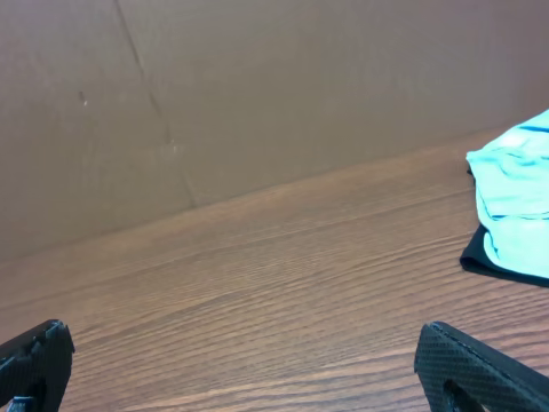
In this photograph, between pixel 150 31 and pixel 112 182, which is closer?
pixel 150 31

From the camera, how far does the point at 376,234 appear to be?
17.52 inches

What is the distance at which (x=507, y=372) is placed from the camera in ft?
0.229

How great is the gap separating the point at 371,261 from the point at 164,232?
13.24 inches

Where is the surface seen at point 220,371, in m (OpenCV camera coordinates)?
(-0.048, 0.144, 0.320)

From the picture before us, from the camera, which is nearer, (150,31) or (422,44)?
(150,31)

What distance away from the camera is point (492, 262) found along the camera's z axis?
0.353 meters

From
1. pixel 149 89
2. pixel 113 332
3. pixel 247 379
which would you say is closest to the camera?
pixel 247 379

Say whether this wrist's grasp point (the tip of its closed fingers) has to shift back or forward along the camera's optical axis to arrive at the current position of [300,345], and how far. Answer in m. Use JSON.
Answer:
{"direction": "forward", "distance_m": 0.232}

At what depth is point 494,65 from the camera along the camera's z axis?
1.933 feet

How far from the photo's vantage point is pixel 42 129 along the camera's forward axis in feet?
1.797

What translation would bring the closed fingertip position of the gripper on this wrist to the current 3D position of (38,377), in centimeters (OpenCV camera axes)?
(-4.3, 0.3, -1.8)

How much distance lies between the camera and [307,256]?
0.439 m

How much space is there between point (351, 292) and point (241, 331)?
0.371 feet

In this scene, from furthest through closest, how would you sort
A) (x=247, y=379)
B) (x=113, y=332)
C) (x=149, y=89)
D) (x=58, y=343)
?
(x=149, y=89), (x=113, y=332), (x=247, y=379), (x=58, y=343)

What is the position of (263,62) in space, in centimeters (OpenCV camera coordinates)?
(-1.7, -21.3, 54.8)

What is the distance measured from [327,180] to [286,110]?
0.130 metres

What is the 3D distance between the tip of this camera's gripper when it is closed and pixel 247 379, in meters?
0.239

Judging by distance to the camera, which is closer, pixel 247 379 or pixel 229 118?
pixel 247 379

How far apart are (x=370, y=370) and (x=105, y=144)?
497 mm

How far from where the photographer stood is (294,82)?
22.33 inches

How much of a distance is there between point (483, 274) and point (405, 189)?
0.190 m

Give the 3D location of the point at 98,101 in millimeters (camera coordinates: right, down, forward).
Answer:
(-267, -159, 542)

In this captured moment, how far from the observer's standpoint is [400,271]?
1.246 ft

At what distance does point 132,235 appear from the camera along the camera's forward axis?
0.611 metres

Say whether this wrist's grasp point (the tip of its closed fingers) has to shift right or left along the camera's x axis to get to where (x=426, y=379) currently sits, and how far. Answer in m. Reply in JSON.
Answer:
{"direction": "right", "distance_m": 0.046}

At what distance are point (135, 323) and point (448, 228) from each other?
362 mm
